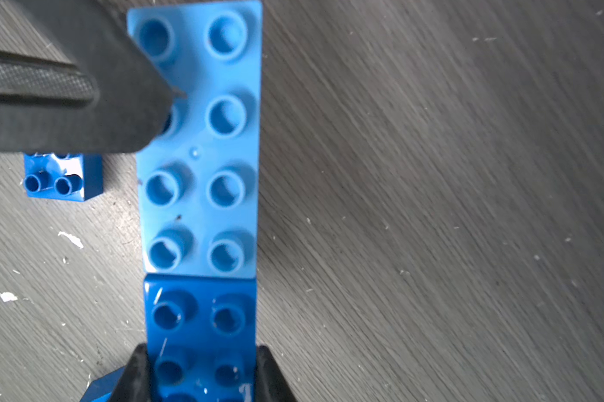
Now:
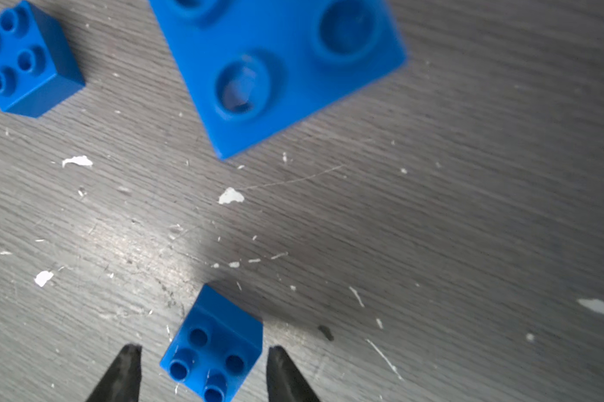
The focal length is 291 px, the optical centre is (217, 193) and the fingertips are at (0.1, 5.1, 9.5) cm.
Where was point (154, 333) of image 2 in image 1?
[79, 374]
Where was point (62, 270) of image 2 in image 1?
[26, 300]
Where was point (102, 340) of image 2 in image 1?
[37, 360]
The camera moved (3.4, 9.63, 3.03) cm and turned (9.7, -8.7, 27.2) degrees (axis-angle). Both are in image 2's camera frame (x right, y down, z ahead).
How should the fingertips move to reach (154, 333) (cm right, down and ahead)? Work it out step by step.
Same point in image 1: (79, 374)
Lens distortion: small
Without the rotation = (79, 374) rotated by (-9.7, 8.7, -27.2) degrees = (230, 481)
Parallax in y = 481 - 333 = 148 px
Pixels from centre = 481 - 193 = 288 px
Depth = (focal length × move down - pixels from centre × move ahead) / parallax = (291 × 9.63 - 288 × 3.03) / 148 = (2802.33 - 872.64) / 148 = 1929.69 / 148 = 13.0 cm
Right of the camera ≈ -2.8 cm
Down from the camera ≈ 5.8 cm
From the fingertips = (right, down, depth) - fingertips = (-2.8, 5.8, 13.0) - (0.1, 5.1, 9.5) = (-2.9, 0.7, 3.5) cm
If I closed now, would that point be between the fingertips? no
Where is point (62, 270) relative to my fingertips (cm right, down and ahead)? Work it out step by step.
Same point in image 1: (26, 300)
Lens distortion: small
Without the rotation = (26, 300) rotated by (-9.7, 8.7, -27.2) degrees = (148, 419)
Parallax in y = 419 - 270 = 149 px
Pixels from centre = 419 - 193 = 226 px
Depth = (focal length × move down - pixels from centre × move ahead) / parallax = (291 × 9.63 - 226 × 3.03) / 149 = (2802.33 - 684.78) / 149 = 2117.55 / 149 = 14.2 cm
Right of the camera ≈ -7.5 cm
Down from the camera ≈ 3.5 cm
From the fingertips = (right, down, depth) - fingertips = (-7.5, 3.5, 14.2) - (0.1, 5.1, 9.5) = (-7.6, -1.6, 4.7) cm
If I closed now, would that point be between the fingertips? no
